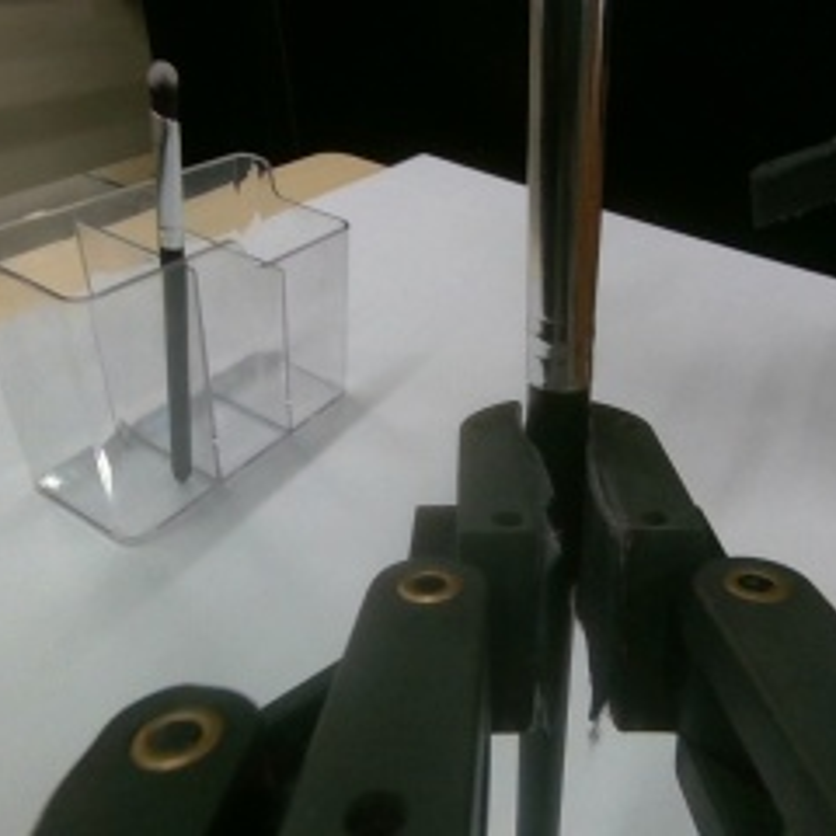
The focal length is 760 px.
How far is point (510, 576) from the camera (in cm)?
7.7
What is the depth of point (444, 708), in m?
0.056
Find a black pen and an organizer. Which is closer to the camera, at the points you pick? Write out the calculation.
Black pen: at (161, 74), depth ≈ 20.5 cm
Organizer: at (141, 346), depth ≈ 23.6 cm
Comparison: 20.5 < 23.6
Closer: black pen
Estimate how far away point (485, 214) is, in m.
0.556
